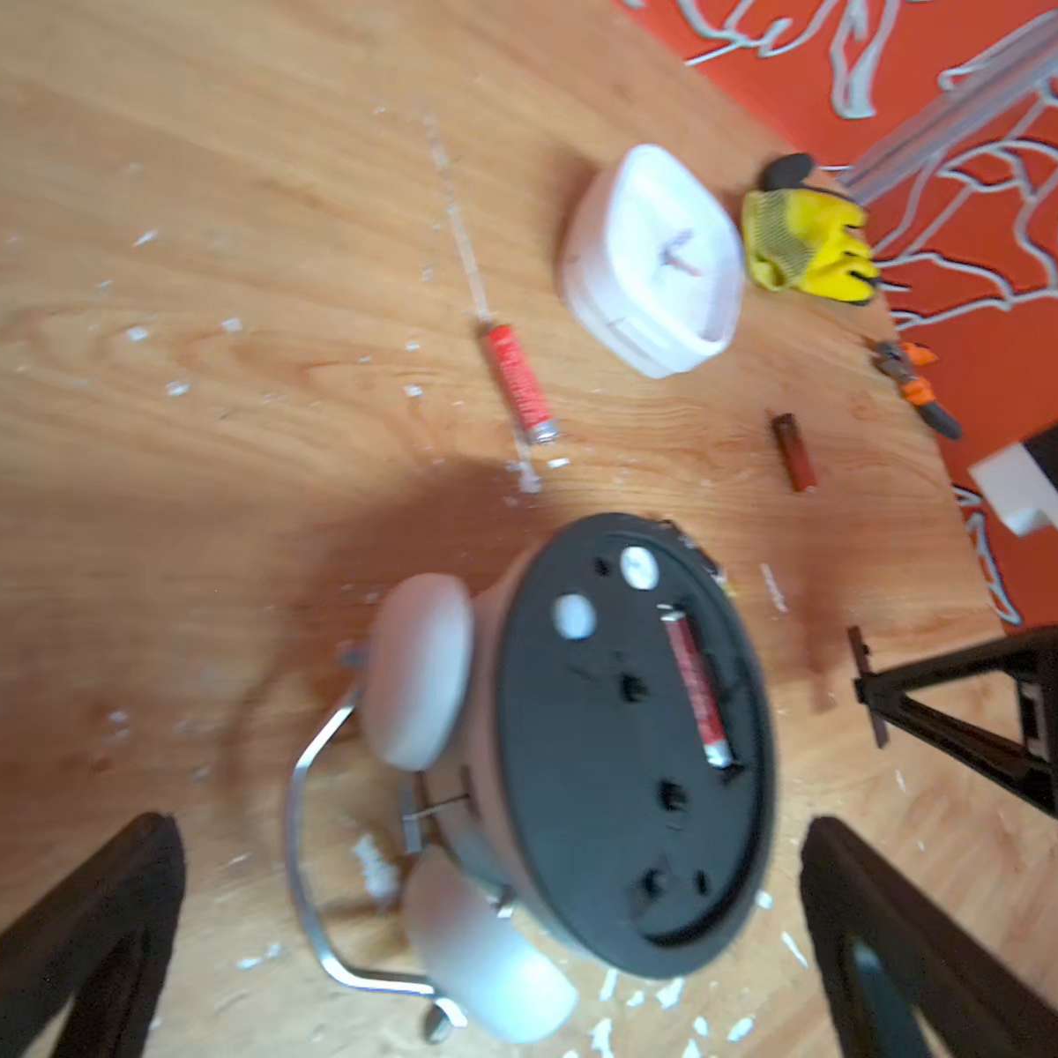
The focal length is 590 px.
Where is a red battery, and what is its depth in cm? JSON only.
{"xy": [523, 387], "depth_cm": 24.4}
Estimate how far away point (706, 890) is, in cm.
16.7
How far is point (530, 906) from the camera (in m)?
0.141
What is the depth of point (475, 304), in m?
0.258
